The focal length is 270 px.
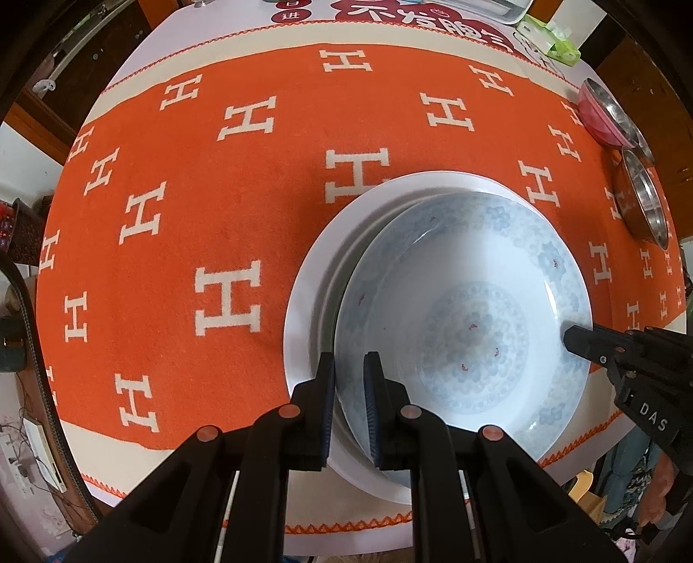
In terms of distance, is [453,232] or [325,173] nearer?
[453,232]

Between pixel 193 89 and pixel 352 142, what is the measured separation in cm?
18.5

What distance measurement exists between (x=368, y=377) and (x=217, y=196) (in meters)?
0.156

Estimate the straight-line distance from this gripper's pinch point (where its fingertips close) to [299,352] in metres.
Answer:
0.026

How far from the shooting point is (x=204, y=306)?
0.156m

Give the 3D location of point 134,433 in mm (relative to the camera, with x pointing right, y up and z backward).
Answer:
(-165, -110, -139)

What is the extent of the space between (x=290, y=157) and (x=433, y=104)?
0.460ft

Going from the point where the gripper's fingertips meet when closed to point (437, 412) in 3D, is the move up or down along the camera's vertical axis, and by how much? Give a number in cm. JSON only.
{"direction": "down", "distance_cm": 3.4}

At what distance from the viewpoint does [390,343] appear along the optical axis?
137mm

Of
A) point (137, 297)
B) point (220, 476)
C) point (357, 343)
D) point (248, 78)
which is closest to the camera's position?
point (220, 476)

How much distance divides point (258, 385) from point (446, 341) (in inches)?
4.54

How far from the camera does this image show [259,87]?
180 millimetres

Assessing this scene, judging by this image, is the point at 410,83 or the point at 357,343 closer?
the point at 357,343

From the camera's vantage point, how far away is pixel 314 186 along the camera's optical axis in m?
0.169

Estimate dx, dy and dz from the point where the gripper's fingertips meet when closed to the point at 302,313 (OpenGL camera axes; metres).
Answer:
(-0.022, 0.024, -0.011)

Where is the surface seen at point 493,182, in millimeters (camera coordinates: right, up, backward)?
(106, 79, -157)

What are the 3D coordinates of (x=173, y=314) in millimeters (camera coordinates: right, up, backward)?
(-116, -14, -154)

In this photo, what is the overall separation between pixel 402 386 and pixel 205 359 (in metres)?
0.125

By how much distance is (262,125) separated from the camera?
17.3cm

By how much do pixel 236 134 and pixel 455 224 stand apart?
176mm

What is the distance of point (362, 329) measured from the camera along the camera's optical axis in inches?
5.12

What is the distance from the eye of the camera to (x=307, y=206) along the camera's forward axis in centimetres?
16.7

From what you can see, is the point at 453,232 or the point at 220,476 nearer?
the point at 220,476

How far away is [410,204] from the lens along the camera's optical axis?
154 millimetres

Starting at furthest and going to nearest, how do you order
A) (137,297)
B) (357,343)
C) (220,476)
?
(137,297)
(357,343)
(220,476)

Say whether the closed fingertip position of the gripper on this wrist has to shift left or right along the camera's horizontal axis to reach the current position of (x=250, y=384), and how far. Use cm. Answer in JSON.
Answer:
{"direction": "left", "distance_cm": 5.8}

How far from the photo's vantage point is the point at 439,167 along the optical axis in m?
0.177
